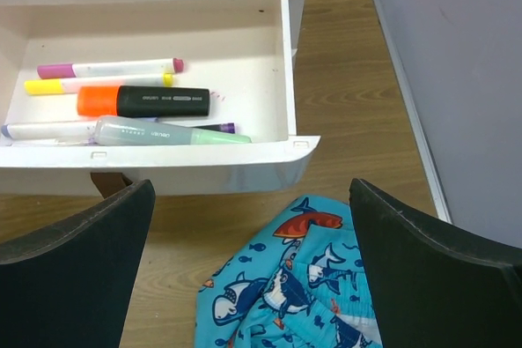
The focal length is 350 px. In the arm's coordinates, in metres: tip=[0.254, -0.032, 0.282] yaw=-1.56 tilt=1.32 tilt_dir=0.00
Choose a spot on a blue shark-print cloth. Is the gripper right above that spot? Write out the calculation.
Blue shark-print cloth: at (288, 281)
Where the gripper would land: (257, 259)
Offset right in the image ~ 0.031 m
Offset up in the image ~ -0.023 m
Image right, in the arm's axes = (cos(yaw), sin(yaw)) = (cos(-1.56), sin(-1.56)) = (0.011, -1.000)
Image up, in the arm's axes = (-sin(yaw), cos(yaw)) = (1.000, 0.011)
Move = offset right * image right + offset up * image up = 0.031 * (0.011, -1.000) + (-0.023) * (1.000, 0.011) = (-0.023, -0.031) m
New position = tip + move = (0.254, -0.032) + (-0.023, -0.031) = (0.231, -0.063) m
Length of the move = sqrt((-0.023)**2 + (-0.031)**2) = 0.039 m
Lined up (within 0.02 m)? 0.039 >= 0.02, so no
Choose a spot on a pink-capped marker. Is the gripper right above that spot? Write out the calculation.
Pink-capped marker: at (107, 67)
Where the gripper would land: (257, 259)
Offset right in the image ~ -0.125 m
Offset up in the image ~ 0.139 m
Image right, in the arm's axes = (cos(yaw), sin(yaw)) = (cos(-1.56), sin(-1.56)) = (0.011, -1.000)
Image up, in the arm's axes = (-sin(yaw), cos(yaw)) = (1.000, 0.011)
Move = offset right * image right + offset up * image up = -0.125 * (0.011, -1.000) + 0.139 * (1.000, 0.011) = (0.138, 0.127) m
New position = tip + move = (0.254, -0.032) + (0.138, 0.127) = (0.392, 0.095) m
Length of the move = sqrt(0.138**2 + 0.127**2) = 0.188 m
Lined up (within 0.02 m)? 0.188 >= 0.02, so no
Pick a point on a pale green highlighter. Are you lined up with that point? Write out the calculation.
Pale green highlighter: at (169, 135)
Where the gripper would land: (257, 259)
Offset right in the image ~ -0.062 m
Offset up in the image ~ 0.070 m
Image right, in the arm's axes = (cos(yaw), sin(yaw)) = (cos(-1.56), sin(-1.56)) = (0.011, -1.000)
Image up, in the arm's axes = (-sin(yaw), cos(yaw)) = (1.000, 0.011)
Move = offset right * image right + offset up * image up = -0.062 * (0.011, -1.000) + 0.070 * (1.000, 0.011) = (0.069, 0.063) m
New position = tip + move = (0.254, -0.032) + (0.069, 0.063) = (0.323, 0.031) m
Length of the move = sqrt(0.069**2 + 0.063**2) = 0.093 m
Lined up (within 0.02 m)? 0.093 >= 0.02, so no
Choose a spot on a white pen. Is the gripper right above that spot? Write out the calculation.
White pen: at (33, 130)
Where the gripper would land: (257, 259)
Offset right in the image ~ -0.176 m
Offset up in the image ~ 0.081 m
Image right, in the arm's axes = (cos(yaw), sin(yaw)) = (cos(-1.56), sin(-1.56)) = (0.011, -1.000)
Image up, in the arm's axes = (-sin(yaw), cos(yaw)) = (1.000, 0.011)
Move = offset right * image right + offset up * image up = -0.176 * (0.011, -1.000) + 0.081 * (1.000, 0.011) = (0.079, 0.177) m
New position = tip + move = (0.254, -0.032) + (0.079, 0.177) = (0.333, 0.145) m
Length of the move = sqrt(0.079**2 + 0.177**2) = 0.194 m
Lined up (within 0.02 m)? 0.194 >= 0.02, so no
